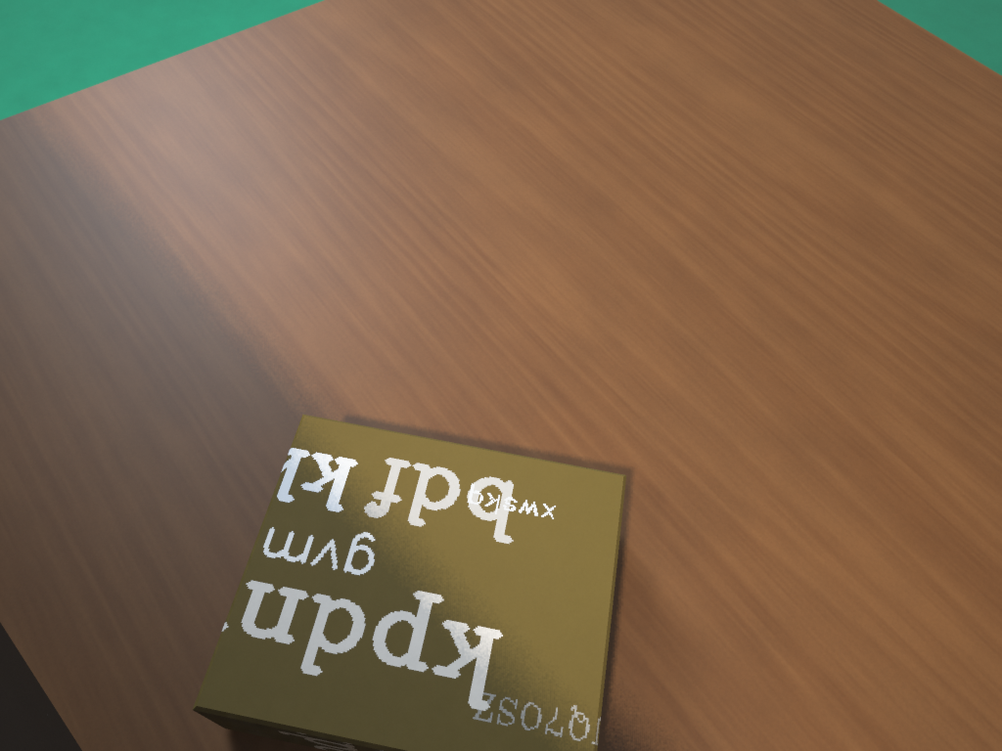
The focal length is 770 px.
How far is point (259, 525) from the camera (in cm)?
20.5
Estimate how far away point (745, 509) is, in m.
0.21
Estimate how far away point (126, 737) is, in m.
0.18
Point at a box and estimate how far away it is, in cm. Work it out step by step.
Pixel: (422, 599)
Opposite edges: (246, 569), (608, 637)
Apparent span = √((608 - 246)² + (637 - 569)²) = 368 px
Physical span ≈ 8.1 cm
Depth = focal length · physical span / apparent span = 770 · 8.1 / 368 = 16.9 cm
